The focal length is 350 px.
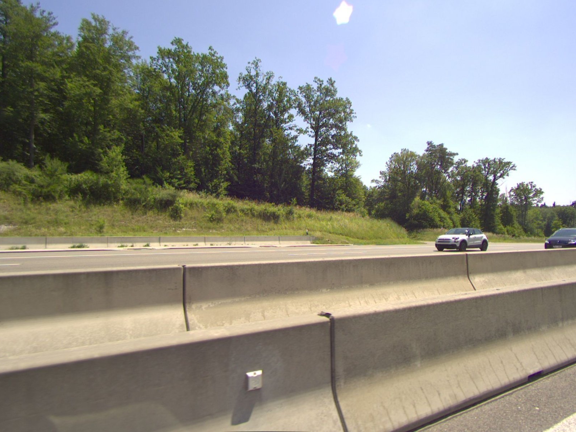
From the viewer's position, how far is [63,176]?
2810 centimetres

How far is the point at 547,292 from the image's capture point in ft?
13.9

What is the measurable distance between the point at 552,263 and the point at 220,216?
88.0 ft

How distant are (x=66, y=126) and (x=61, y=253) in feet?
102

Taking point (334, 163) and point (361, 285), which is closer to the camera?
point (361, 285)

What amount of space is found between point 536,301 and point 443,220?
76.5 metres

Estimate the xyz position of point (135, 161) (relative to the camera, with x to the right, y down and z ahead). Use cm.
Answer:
(-2218, -759, 5058)

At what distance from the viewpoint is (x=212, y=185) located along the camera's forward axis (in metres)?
45.5

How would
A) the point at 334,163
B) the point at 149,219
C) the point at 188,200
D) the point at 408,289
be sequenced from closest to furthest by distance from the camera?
the point at 408,289 < the point at 149,219 < the point at 188,200 < the point at 334,163

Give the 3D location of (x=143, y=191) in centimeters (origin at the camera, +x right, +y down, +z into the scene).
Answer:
(-1241, -204, 2987)

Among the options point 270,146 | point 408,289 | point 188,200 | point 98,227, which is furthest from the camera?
point 270,146

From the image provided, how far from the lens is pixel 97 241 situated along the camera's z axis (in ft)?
75.2

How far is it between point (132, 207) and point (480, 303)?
30.0 meters

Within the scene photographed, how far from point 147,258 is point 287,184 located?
1496 inches

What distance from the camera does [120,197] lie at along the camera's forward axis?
2976 centimetres

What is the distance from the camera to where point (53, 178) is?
2710 centimetres

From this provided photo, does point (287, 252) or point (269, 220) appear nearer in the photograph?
point (287, 252)

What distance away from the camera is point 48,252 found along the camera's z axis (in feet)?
57.4

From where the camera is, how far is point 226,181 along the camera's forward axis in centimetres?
4702

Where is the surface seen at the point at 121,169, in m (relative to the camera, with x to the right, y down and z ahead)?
(-14.35, -3.89, 29.86)

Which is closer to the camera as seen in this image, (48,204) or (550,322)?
(550,322)

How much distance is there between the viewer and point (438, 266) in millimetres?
7118

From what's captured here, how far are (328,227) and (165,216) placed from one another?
52.5 feet
